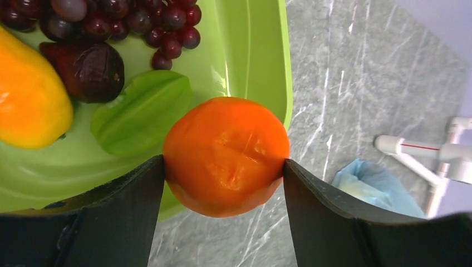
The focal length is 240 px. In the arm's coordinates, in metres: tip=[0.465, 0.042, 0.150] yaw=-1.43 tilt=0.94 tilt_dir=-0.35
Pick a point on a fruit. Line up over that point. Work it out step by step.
Fruit: pixel (85, 61)
Where the gripper would land: (225, 163)
Error right in the image ~ -0.070 m
Error up in the image ~ 0.068 m
Image right, in the arm's axes = (cos(yaw), sin(yaw)) = (cos(-1.43), sin(-1.43)) = (0.140, -0.990)
Image up, in the arm's axes = (-sin(yaw), cos(yaw)) = (0.990, 0.140)
Move = error right * image right + error up * image up = -0.070 * (0.140, -0.990) + 0.068 * (0.990, 0.140) = (0.058, 0.079) m
Goal = tip + move = (0.465, 0.042) + (0.058, 0.079) = (0.523, 0.121) m
Length of the move = sqrt(0.058**2 + 0.079**2) = 0.098 m
Already lined up (within 0.02 m)? 0.098 >= 0.02, so no
